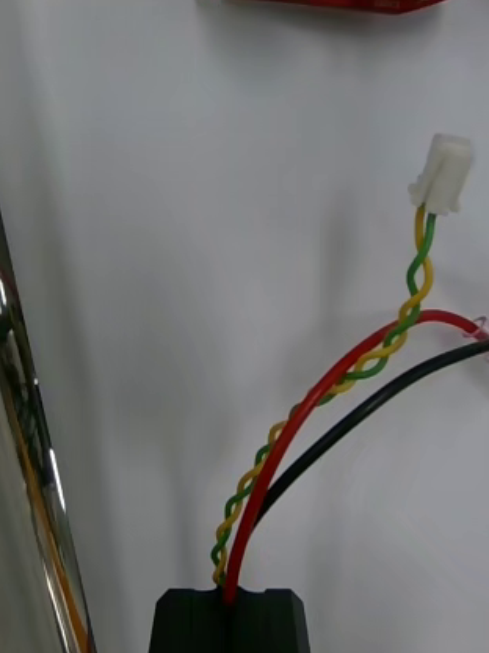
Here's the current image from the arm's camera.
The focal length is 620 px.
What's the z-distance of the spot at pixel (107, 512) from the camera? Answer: 0.131 metres
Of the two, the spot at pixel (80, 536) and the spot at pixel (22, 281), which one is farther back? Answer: the spot at pixel (80, 536)
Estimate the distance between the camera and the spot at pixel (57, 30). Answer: 0.098 metres
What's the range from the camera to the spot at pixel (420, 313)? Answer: 0.113 metres
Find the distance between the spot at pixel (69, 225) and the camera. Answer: 0.109 metres
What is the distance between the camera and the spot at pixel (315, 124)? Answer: 0.102 metres
